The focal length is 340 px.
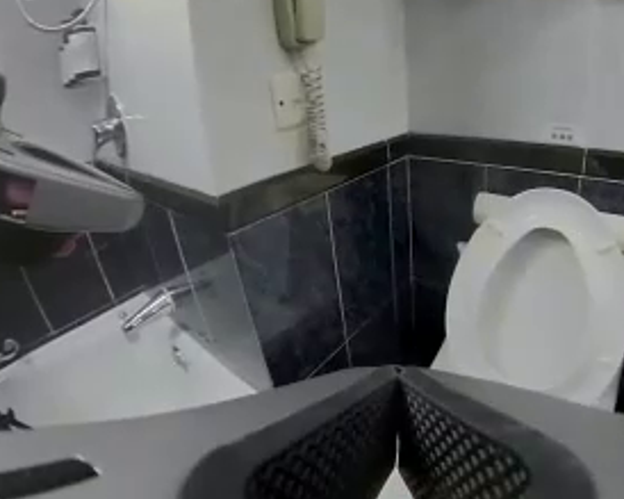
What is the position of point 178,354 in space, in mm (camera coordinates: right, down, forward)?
(-387, 303, 1009)

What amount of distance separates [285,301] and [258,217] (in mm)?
189

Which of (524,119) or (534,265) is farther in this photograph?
(524,119)

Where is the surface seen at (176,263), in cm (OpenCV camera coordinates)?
(-31.3, 3.6, 81.2)

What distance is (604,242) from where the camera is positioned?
441 millimetres

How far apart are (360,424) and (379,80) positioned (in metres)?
0.781

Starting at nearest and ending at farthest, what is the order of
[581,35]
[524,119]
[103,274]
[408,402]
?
[408,402] → [581,35] → [524,119] → [103,274]

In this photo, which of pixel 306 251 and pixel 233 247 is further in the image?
pixel 306 251

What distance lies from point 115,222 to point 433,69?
2.610 ft

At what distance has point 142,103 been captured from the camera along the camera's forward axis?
61.4 centimetres

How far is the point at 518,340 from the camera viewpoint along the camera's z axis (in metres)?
0.619

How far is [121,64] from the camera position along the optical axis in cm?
63.6

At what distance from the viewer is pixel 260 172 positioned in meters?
0.573

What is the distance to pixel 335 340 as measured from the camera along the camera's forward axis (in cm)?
85.3

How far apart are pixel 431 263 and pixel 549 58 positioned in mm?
661

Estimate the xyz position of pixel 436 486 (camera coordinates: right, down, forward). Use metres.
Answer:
(0.032, 0.070, 0.088)

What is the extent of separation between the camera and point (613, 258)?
1.429 feet

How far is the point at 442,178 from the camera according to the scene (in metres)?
0.848

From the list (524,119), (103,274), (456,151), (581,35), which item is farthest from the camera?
(103,274)

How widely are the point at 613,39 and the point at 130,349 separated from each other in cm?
146.8

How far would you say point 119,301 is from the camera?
3.871 ft

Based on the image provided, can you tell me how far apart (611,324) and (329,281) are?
569mm

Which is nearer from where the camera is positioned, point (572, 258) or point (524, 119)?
point (572, 258)
